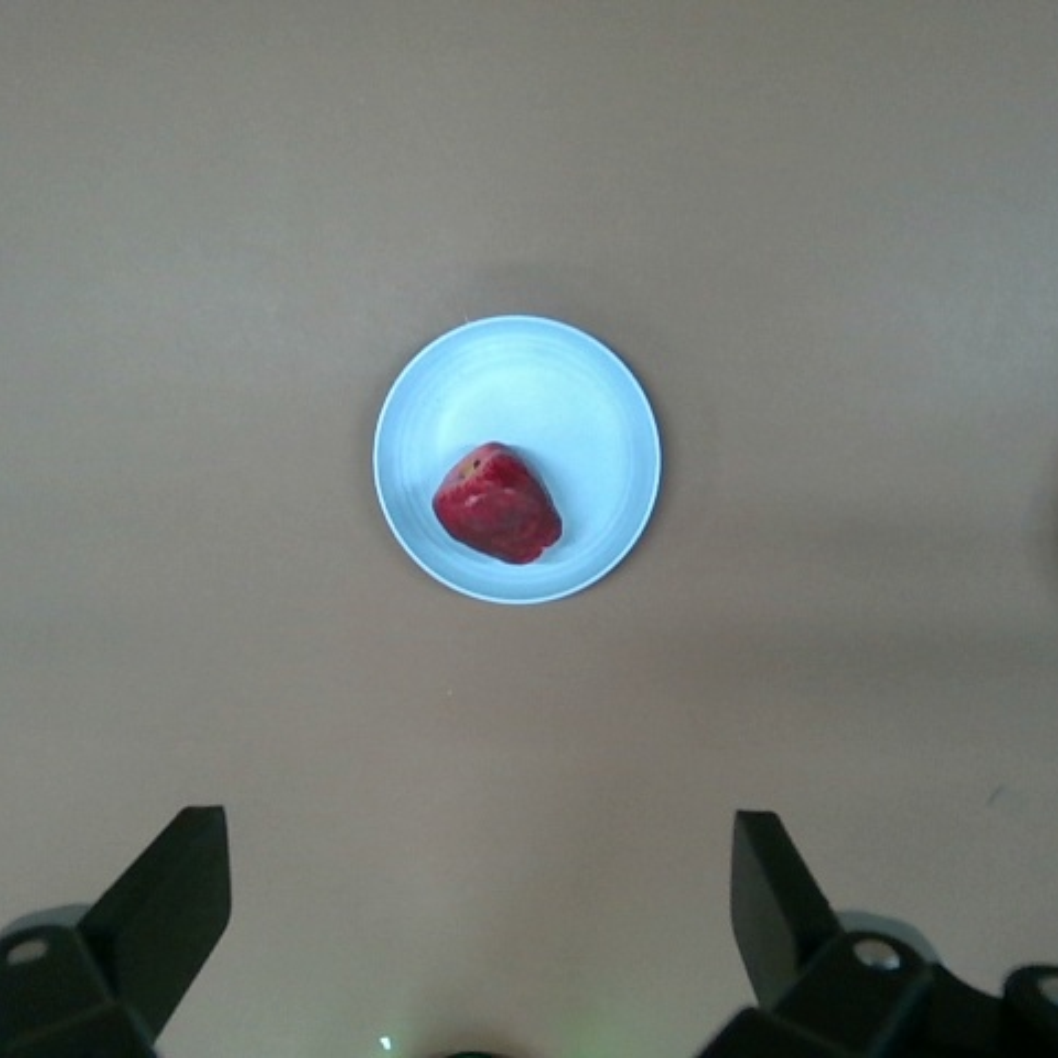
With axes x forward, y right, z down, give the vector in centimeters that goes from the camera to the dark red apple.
(55.3, -2.5, -2.0)
